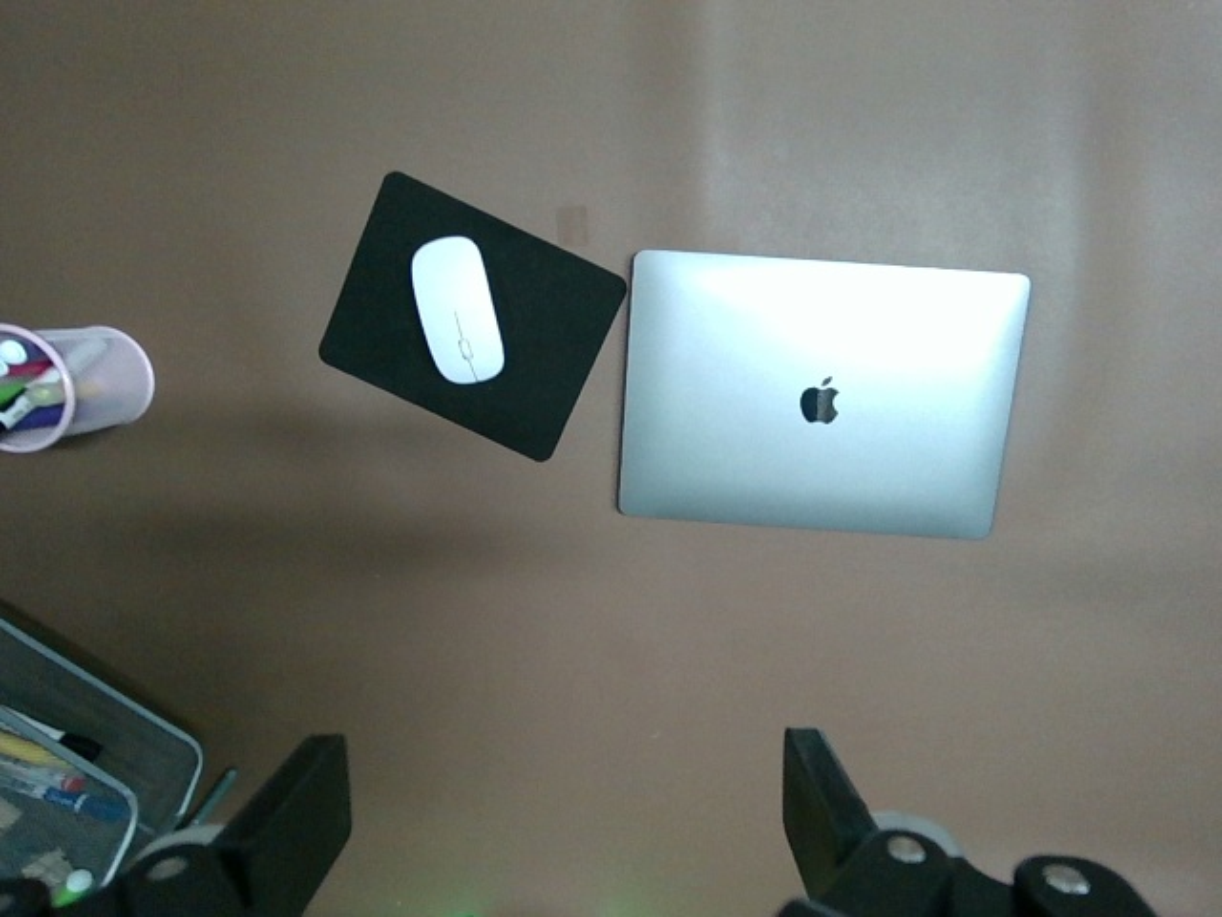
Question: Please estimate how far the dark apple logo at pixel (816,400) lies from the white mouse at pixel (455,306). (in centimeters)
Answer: 29.0 cm

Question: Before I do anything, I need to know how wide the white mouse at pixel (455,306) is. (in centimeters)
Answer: 5.6 cm

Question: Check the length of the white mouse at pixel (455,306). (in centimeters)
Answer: 11.1 cm

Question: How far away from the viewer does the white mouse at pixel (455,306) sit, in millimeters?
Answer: 565 mm

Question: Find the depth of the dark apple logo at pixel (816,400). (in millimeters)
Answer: 583 mm

